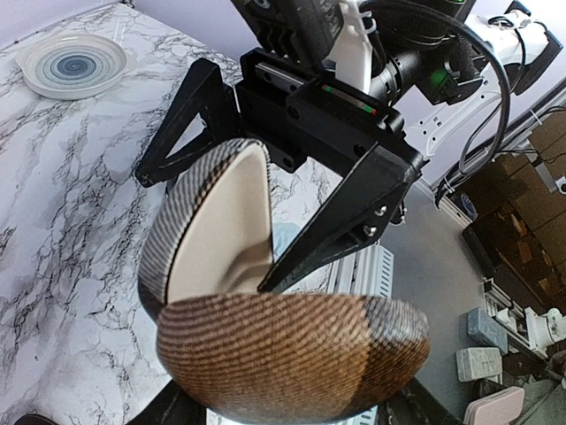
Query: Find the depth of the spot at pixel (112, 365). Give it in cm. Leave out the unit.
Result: 23.4
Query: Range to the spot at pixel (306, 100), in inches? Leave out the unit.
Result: 5.2
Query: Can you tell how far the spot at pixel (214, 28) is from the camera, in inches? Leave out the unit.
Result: 24.8
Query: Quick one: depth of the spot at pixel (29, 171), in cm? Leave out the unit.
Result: 27.2
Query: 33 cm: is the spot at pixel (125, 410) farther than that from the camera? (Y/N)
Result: N
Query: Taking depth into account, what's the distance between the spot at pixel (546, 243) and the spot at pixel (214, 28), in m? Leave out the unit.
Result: 4.125
